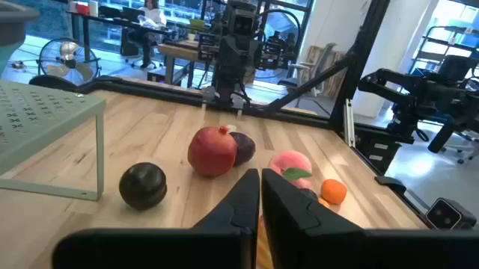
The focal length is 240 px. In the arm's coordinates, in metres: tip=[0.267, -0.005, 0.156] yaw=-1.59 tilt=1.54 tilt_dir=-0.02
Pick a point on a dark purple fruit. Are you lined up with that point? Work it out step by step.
Dark purple fruit: at (245, 143)
Where the gripper would land if lowered straight down: below the image
Gap right in the image ≈ 0.016 m
Gap up in the image ≈ 0.314 m
Image right, in the arm's axes = (cos(yaw), sin(yaw)) = (cos(-1.59), sin(-1.59)) = (-0.019, -1.000)
Image up, in the arm's axes = (-sin(yaw), cos(yaw)) = (1.000, -0.019)
Move = gap right × image right + gap up × image up = 0.016 × (-0.019, -1.000) + 0.314 × (1.000, -0.019) = (0.314, -0.022) m
Target = tip + move = (0.267, -0.005) + (0.314, -0.022) = (0.581, -0.027) m
Length of the move = √(0.314² + (-0.022)²) = 0.315 m
Lined up (within 0.02 m)? 0.315 ≥ 0.02, so no
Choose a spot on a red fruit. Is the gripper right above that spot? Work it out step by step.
Red fruit: at (212, 149)
Where the gripper would land if lowered straight down: below the image
Gap right in the image ≈ -0.038 m
Gap up in the image ≈ 0.245 m
Image right, in the arm's axes = (cos(yaw), sin(yaw)) = (cos(-1.59), sin(-1.59)) = (-0.019, -1.000)
Image up, in the arm's axes = (-sin(yaw), cos(yaw)) = (1.000, -0.019)
Move = gap right × image right + gap up × image up = -0.038 × (-0.019, -1.000) + 0.245 × (1.000, -0.019) = (0.246, 0.033) m
Target = tip + move = (0.267, -0.005) + (0.246, 0.033) = (0.513, 0.028) m
Length of the move = √(0.246² + 0.033²) = 0.248 m
Lined up (within 0.02 m)? 0.248 ≥ 0.02, so no
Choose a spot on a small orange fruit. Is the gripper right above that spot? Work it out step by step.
Small orange fruit: at (333, 187)
Where the gripper would land if lowered straight down: below the image
Gap right in the image ≈ 0.176 m
Gap up in the image ≈ 0.258 m
Image right, in the arm's axes = (cos(yaw), sin(yaw)) = (cos(-1.59), sin(-1.59)) = (-0.019, -1.000)
Image up, in the arm's axes = (-sin(yaw), cos(yaw)) = (1.000, -0.019)
Move = gap right × image right + gap up × image up = 0.176 × (-0.019, -1.000) + 0.258 × (1.000, -0.019) = (0.255, -0.181) m
Target = tip + move = (0.267, -0.005) + (0.255, -0.181) = (0.522, -0.186) m
Length of the move = √(0.255² + (-0.181)²) = 0.313 m
Lined up (within 0.02 m)? 0.313 ≥ 0.02, so no
